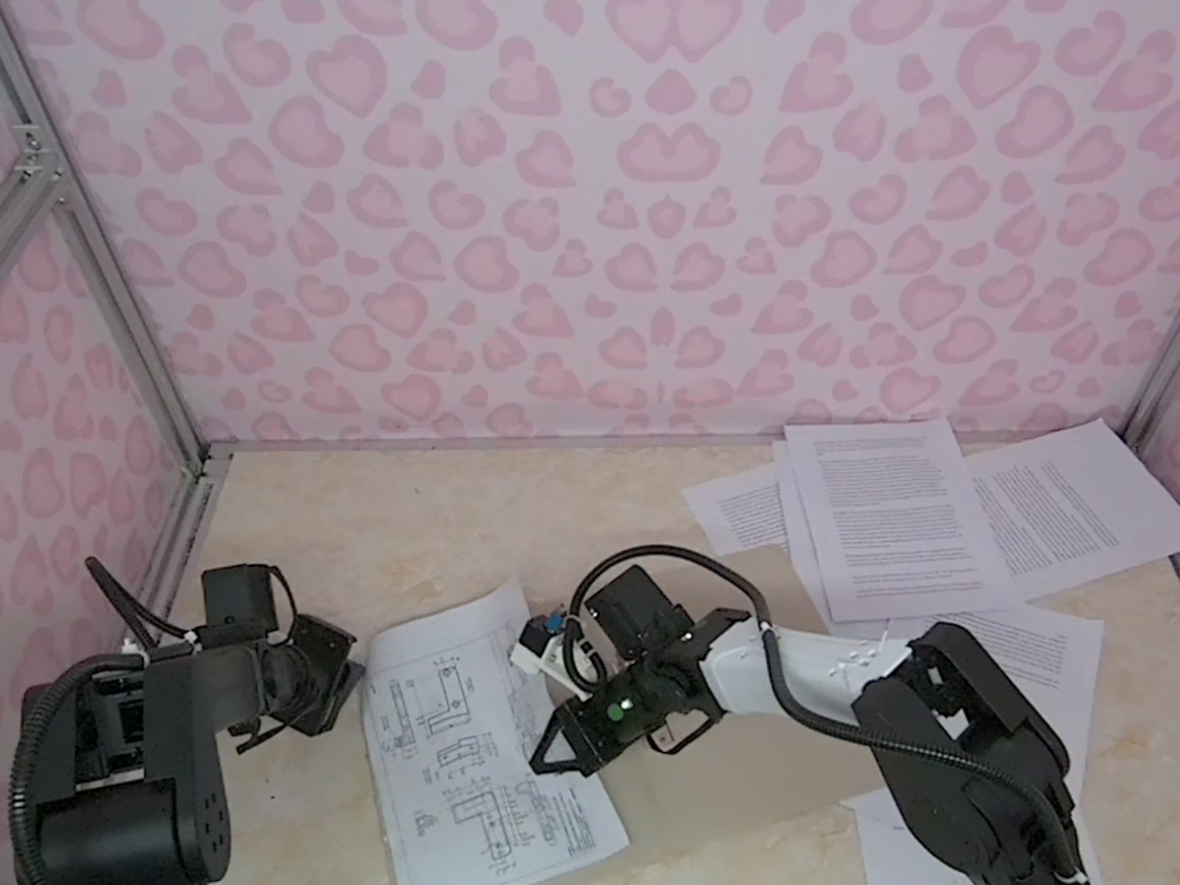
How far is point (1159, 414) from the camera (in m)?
1.204
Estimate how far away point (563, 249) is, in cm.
106.5
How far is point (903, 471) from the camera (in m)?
1.202
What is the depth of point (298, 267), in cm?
107.6
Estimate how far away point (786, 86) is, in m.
0.939
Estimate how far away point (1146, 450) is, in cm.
124.7
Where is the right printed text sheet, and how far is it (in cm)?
(1068, 507), 117.0 cm
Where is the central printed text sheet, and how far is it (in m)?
(897, 525), 1.151 m
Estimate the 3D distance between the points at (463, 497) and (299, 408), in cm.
23.9
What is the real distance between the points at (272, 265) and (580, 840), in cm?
68.8
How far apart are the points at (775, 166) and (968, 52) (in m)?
0.199
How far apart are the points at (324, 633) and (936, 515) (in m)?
0.698
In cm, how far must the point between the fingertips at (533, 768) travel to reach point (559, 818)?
5.4
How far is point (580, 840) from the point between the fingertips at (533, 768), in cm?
8.3
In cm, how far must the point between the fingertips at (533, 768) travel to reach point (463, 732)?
8.3
